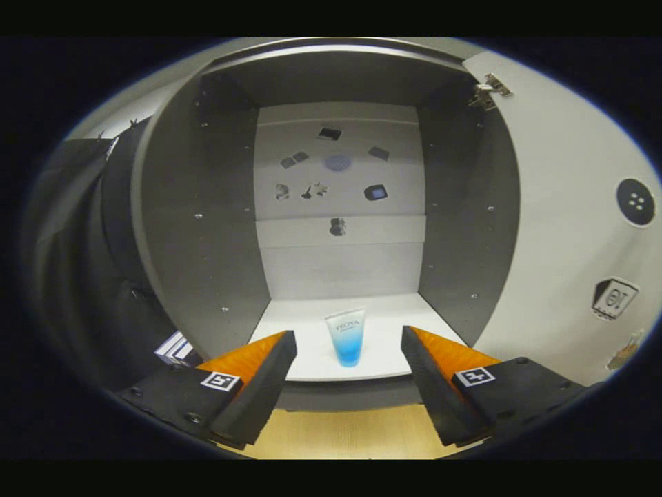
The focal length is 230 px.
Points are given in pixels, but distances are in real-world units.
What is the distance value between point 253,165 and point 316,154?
0.442 ft

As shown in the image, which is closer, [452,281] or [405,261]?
[452,281]

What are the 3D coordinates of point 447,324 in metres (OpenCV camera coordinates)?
(0.211, 0.158, 0.350)

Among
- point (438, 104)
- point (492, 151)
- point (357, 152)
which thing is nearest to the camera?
point (492, 151)

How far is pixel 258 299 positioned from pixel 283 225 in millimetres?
182

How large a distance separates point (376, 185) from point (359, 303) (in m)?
0.289

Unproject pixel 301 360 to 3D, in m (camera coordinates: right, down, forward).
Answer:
(-0.049, 0.199, 0.311)

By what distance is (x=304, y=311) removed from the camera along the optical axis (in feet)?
1.492

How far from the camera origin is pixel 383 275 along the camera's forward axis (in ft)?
1.606

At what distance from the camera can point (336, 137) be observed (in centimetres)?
40.6

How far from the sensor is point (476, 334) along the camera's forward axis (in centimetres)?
25.5

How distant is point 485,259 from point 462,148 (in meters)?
0.191

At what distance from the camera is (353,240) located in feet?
1.532

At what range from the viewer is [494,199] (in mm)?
218

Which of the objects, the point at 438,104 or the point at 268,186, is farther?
the point at 268,186

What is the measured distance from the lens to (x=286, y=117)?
1.292ft

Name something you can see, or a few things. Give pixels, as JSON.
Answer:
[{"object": "light wooden tabletop", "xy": [349, 431]}, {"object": "round dark sticker", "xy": [635, 201]}, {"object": "white cabinet floor", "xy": [383, 345]}]

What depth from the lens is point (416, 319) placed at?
0.396 meters
